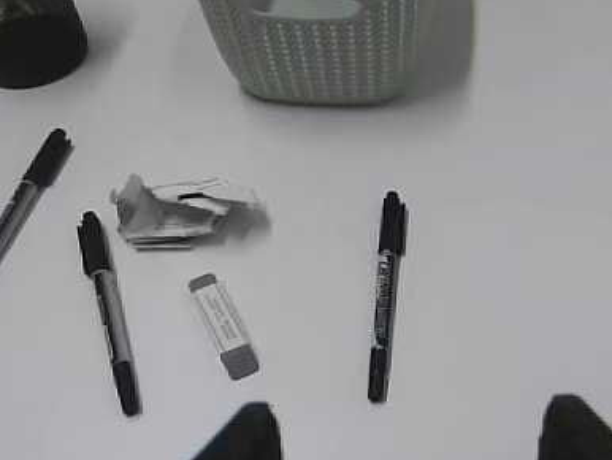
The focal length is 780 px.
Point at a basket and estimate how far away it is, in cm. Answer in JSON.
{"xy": [314, 34], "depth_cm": 46.2}
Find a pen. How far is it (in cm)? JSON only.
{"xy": [386, 294], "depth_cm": 41.1}
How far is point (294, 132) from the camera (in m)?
0.504
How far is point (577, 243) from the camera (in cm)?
44.3
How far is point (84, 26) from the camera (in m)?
0.576
